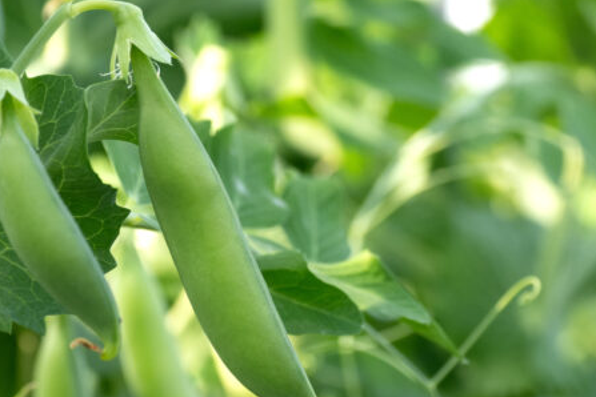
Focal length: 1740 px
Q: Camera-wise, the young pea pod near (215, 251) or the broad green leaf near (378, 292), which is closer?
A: young pea pod
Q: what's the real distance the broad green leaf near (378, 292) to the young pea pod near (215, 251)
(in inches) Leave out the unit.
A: 2.5
